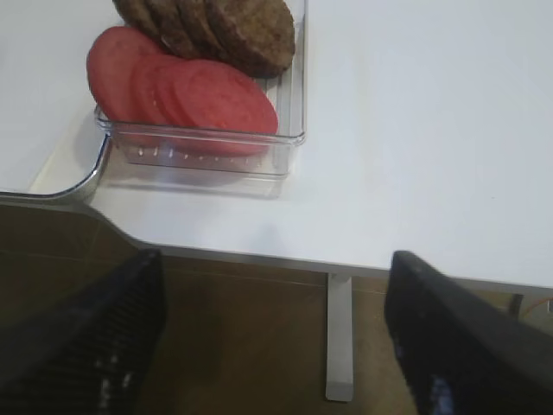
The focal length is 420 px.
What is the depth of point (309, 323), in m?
1.12
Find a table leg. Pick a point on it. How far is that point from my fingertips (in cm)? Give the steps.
Where the fingertips would meet: at (277, 280), depth ~ 12.2 cm
Table leg: at (339, 289), depth ~ 115.8 cm
Ahead = object depth - fingertip depth = 115.8 - 12.2 = 103.6 cm
Right of the fingertips ~ 16.6 cm
Down from the fingertips ~ 23.5 cm
Straight-line distance = sqrt(ahead**2 + right**2 + down**2) = sqrt(103.6**2 + 16.6**2 + 23.5**2) = 107.5 cm
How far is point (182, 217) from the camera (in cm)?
28.8
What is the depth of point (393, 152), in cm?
33.2
